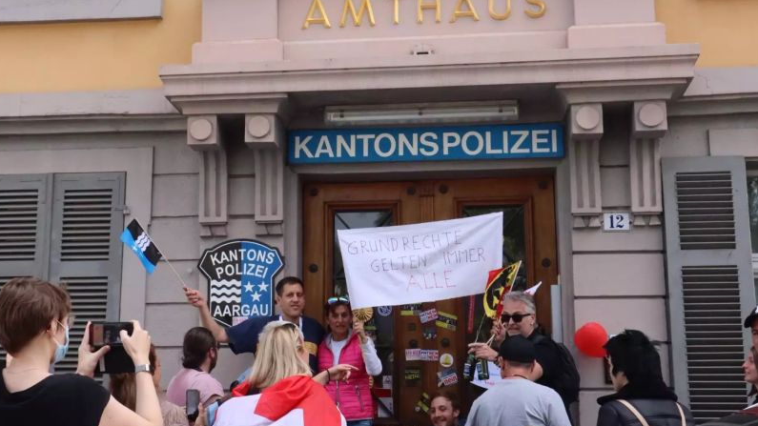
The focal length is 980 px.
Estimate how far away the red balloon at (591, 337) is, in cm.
720.3
